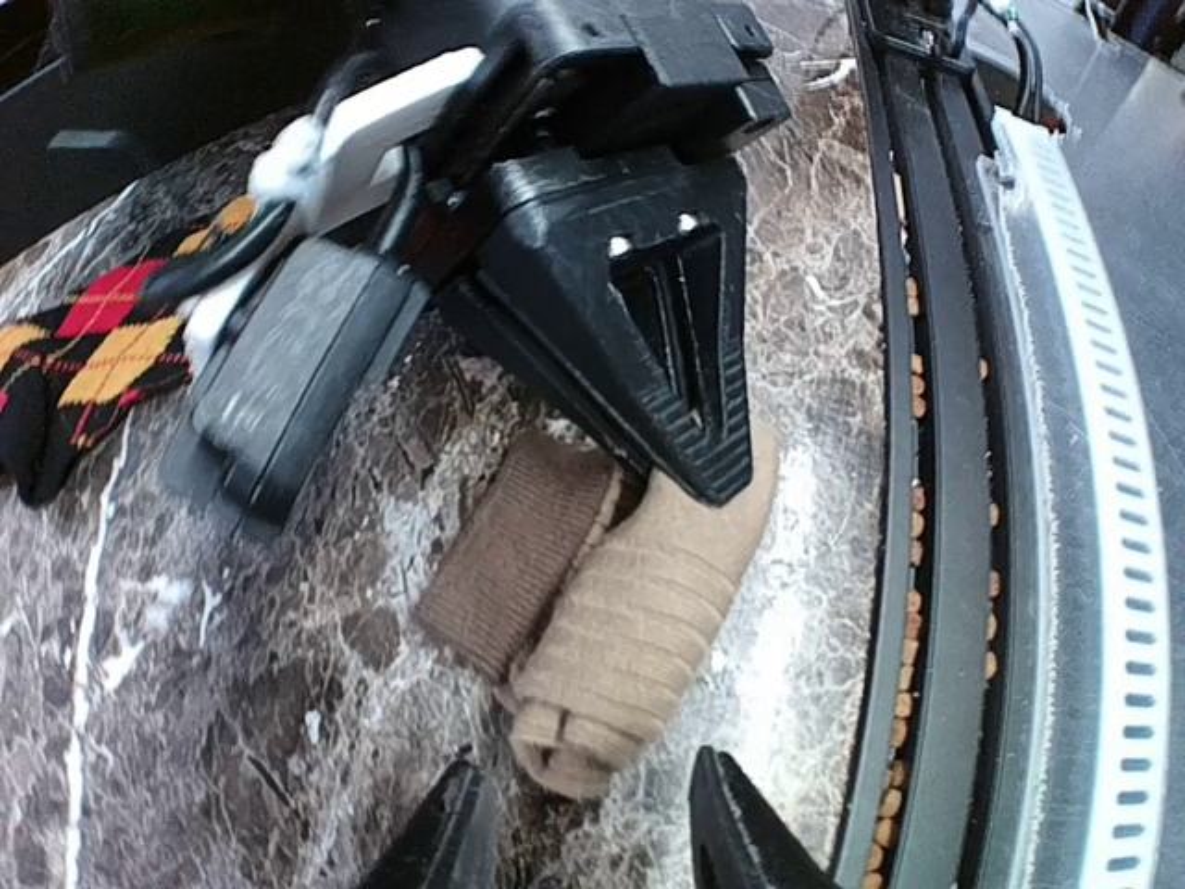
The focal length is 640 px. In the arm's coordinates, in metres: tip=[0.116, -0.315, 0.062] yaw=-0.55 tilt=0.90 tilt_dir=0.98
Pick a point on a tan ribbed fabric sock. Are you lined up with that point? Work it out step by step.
Tan ribbed fabric sock: pixel (611, 671)
Where the gripper would land if lowered vertically: (583, 775)
Gap right in the image ≈ 0.006 m
Gap up in the image ≈ 0.021 m
Image right, in the arm's axes = (cos(yaw), sin(yaw)) = (cos(-0.55), sin(-0.55)) = (0.853, -0.523)
Image up, in the arm's axes = (-sin(yaw), cos(yaw)) = (0.523, 0.853)
Move = gap right × image right + gap up × image up = 0.006 × (0.853, -0.523) + 0.021 × (0.523, 0.853) = (0.016, 0.015) m
Goal = tip + move = (0.116, -0.315) + (0.016, 0.015) = (0.132, -0.300) m
Length of the move = √(0.016² + 0.015²) = 0.022 m
Lined up (within 0.02 m)? 0.022 ≥ 0.02, so no
